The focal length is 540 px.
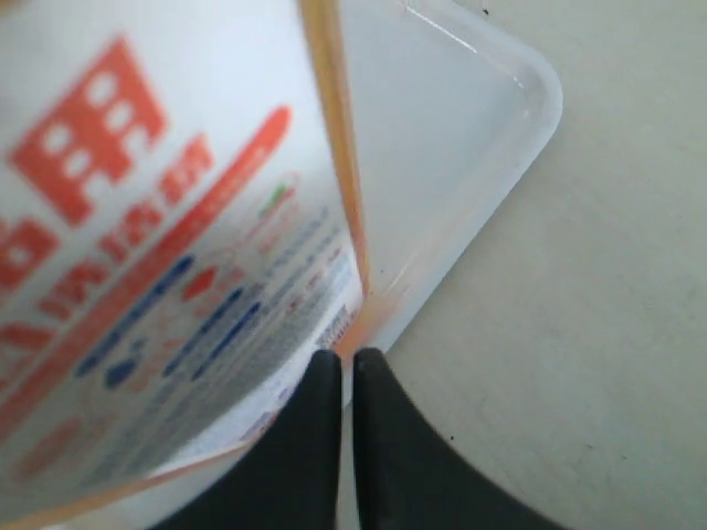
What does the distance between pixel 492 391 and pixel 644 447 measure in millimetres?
51

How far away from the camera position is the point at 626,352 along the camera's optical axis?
0.632ft

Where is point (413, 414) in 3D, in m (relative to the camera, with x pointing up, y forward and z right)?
(-0.028, 0.089, 0.010)

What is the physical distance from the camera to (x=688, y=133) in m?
0.217

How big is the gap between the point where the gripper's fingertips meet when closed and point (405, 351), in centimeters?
8.2

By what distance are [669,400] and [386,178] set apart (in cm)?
12.8

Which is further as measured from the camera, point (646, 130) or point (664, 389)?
point (646, 130)

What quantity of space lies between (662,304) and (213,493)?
0.183m

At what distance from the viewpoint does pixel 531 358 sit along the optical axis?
0.640 feet

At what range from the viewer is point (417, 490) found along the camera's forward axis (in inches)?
2.63

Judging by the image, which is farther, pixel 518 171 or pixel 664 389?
pixel 518 171

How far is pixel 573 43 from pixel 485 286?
0.374ft

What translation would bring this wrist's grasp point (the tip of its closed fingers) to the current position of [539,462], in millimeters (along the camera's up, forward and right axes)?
(-42, 64, 63)

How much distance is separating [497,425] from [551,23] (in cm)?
16.9

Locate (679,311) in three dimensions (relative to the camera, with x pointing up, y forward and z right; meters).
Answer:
(-0.025, 0.196, 0.117)

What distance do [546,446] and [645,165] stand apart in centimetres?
11.4

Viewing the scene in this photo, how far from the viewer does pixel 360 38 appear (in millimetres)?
242

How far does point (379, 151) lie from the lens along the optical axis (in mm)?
224

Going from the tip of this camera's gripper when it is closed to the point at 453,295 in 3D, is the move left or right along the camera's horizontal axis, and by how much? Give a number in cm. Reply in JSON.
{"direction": "right", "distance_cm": 3.8}

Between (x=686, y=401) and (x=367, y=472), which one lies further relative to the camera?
(x=686, y=401)

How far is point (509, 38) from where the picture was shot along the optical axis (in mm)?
236

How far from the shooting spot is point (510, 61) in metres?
0.232

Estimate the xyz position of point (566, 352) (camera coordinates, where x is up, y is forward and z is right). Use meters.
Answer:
(-0.040, 0.194, 0.076)

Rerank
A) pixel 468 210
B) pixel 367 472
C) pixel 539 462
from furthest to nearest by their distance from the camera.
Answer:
pixel 468 210 > pixel 539 462 > pixel 367 472

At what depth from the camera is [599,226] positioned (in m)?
0.207

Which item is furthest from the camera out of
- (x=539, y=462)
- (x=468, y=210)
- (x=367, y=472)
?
(x=468, y=210)

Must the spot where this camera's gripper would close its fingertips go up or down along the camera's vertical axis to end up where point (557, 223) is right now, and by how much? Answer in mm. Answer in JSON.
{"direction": "up", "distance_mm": 39}
